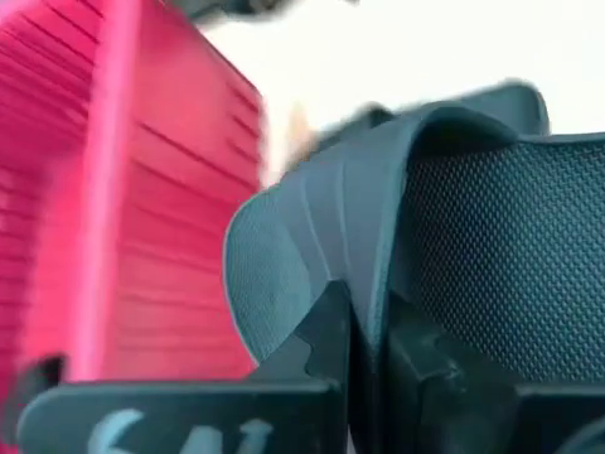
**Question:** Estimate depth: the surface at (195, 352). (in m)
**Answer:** 0.309 m

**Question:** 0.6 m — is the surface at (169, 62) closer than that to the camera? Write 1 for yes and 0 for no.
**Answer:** 1

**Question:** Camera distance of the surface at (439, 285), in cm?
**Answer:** 13.4 cm

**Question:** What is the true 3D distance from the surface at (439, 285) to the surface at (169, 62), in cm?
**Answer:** 29.9 cm

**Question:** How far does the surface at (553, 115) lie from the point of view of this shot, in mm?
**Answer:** 307 mm

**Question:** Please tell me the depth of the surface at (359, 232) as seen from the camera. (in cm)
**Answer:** 9.8 cm

